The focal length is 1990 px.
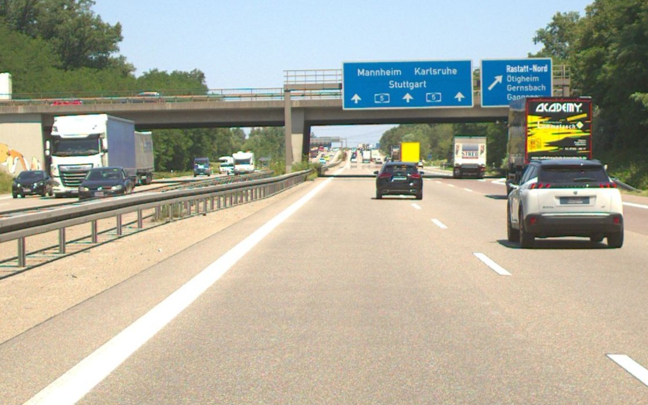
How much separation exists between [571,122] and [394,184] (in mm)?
7243

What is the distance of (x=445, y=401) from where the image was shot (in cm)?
1276

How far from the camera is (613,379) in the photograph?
14.0 metres

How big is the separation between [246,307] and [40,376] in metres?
6.77

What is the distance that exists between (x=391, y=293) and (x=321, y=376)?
8.71 metres

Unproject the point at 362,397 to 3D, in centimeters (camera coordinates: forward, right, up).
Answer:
(1299, 25, -126)

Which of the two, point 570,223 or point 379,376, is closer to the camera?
point 379,376

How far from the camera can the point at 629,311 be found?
2038cm

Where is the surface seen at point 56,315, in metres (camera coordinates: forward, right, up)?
(19.78, -2.65, -1.11)

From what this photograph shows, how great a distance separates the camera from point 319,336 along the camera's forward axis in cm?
1743

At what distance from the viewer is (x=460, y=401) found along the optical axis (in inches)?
502

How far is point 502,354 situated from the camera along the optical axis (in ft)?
52.0

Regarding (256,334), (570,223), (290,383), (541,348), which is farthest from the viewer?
(570,223)

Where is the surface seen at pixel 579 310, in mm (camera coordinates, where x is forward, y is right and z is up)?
(20524, 2639, -1111)

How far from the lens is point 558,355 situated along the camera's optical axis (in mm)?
15658

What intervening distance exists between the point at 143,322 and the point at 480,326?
10.6 ft

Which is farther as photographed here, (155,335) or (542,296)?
(542,296)

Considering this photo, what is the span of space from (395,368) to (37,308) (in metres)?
7.18

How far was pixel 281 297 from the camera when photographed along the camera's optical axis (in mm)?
22153

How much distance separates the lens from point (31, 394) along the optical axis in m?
13.2

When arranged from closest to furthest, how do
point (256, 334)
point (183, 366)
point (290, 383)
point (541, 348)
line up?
point (290, 383) → point (183, 366) → point (541, 348) → point (256, 334)

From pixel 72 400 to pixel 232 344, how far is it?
4048 mm

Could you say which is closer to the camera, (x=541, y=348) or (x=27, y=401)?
(x=27, y=401)
